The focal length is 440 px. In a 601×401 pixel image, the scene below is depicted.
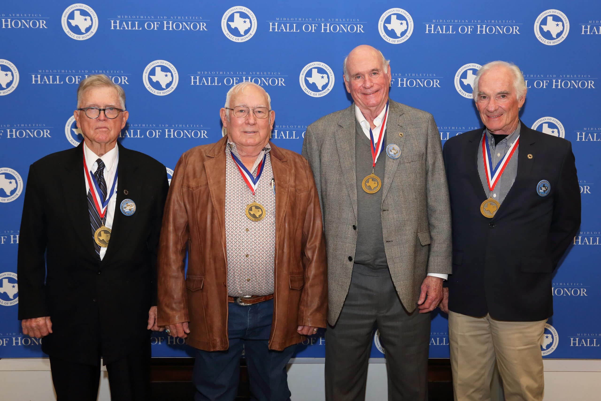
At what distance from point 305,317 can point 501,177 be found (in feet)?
4.36

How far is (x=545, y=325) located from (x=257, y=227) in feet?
8.29

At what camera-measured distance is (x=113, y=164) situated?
240 cm

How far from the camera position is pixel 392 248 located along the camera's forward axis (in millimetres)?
2396

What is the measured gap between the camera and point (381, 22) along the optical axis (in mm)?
3221

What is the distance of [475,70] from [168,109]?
90.3 inches

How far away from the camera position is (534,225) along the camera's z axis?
2412 millimetres

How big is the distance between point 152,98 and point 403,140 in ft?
6.25

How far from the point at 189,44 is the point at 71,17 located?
860 mm

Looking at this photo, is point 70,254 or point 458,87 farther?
point 458,87

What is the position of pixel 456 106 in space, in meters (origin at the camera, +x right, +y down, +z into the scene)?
(1.18, -0.71, 3.34)

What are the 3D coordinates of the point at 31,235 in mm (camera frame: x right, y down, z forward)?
(-1397, 180, 2295)

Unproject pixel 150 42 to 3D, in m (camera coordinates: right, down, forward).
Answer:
(-1.09, -1.15, 3.22)

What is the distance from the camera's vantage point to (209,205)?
7.50ft

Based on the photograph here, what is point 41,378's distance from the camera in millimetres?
3330

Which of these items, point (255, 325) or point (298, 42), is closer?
point (255, 325)

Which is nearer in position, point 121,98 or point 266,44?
point 121,98

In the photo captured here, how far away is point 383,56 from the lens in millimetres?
3070

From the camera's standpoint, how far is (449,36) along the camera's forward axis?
3256mm

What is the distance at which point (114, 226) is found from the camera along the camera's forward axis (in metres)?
2.25

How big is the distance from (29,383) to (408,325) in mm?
2852
